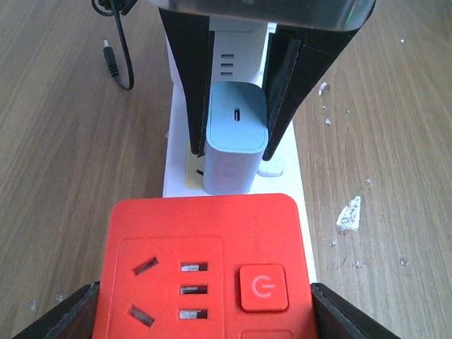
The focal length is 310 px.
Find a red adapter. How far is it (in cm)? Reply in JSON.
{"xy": [205, 295], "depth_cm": 8.4}
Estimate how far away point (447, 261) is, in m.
0.183
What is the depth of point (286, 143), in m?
0.186
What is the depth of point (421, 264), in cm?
18.2
